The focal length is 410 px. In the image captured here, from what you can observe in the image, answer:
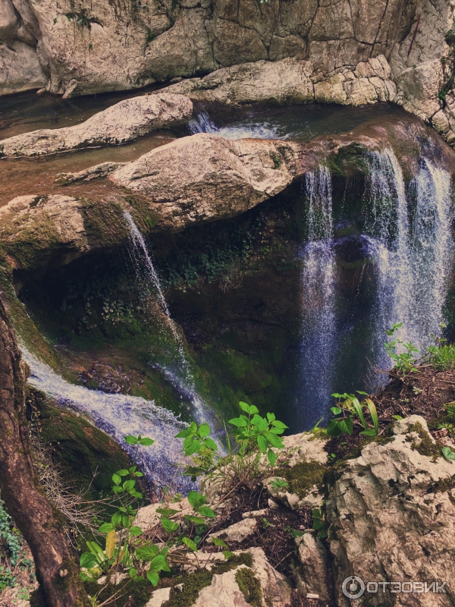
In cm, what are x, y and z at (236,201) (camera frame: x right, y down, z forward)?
(15, -163, 654)

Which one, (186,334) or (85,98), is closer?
(186,334)

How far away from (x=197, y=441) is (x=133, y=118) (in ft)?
21.4

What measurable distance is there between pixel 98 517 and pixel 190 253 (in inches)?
169

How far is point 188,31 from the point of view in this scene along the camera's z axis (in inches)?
364

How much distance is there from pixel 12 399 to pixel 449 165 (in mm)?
9201

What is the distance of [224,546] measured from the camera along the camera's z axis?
262 centimetres

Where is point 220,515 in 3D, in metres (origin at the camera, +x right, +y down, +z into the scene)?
(-0.05, 1.59, 3.08)

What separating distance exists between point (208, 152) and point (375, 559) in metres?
5.40

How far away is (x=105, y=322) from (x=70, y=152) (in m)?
2.96

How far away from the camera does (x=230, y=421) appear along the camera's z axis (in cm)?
251

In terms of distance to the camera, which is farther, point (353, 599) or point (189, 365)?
point (189, 365)

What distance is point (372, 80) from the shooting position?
9.64m

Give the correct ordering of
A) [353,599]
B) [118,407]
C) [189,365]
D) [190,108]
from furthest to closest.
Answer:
[190,108], [189,365], [118,407], [353,599]

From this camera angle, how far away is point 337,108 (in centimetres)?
935

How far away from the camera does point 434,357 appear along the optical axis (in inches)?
156

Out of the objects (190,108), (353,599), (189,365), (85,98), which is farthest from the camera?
(85,98)

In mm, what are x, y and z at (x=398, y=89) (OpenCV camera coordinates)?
(4007, -5020, 9617)

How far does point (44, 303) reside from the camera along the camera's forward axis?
5.91m

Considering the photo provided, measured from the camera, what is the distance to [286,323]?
8312mm

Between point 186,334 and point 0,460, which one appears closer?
point 0,460

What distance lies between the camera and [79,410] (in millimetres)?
4918

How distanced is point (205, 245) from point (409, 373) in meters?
4.52
